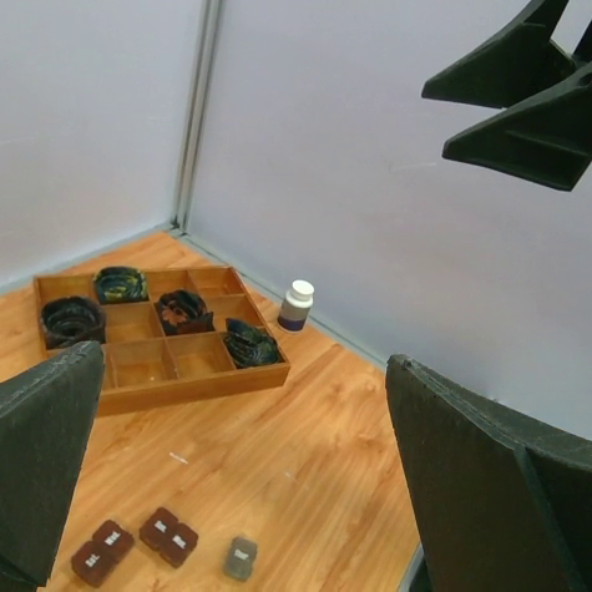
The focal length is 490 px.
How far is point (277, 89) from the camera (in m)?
0.86
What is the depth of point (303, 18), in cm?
78.7
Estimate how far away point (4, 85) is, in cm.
65.8
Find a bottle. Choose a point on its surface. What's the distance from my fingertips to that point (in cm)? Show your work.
Where the fingertips would meet: at (242, 358), depth ≈ 14.9 cm
Bottle: at (299, 299), depth ≈ 83.2 cm
Forward = object depth − fingertip depth = 83.2 − 14.9 = 68.3 cm
Right of the fingertips ≈ 9.5 cm
Down from the fingertips ≈ -1.5 cm
Distance = √(forward² + right² + down²) = √(68.3² + 9.5² + (-1.5)²) = 69.0 cm
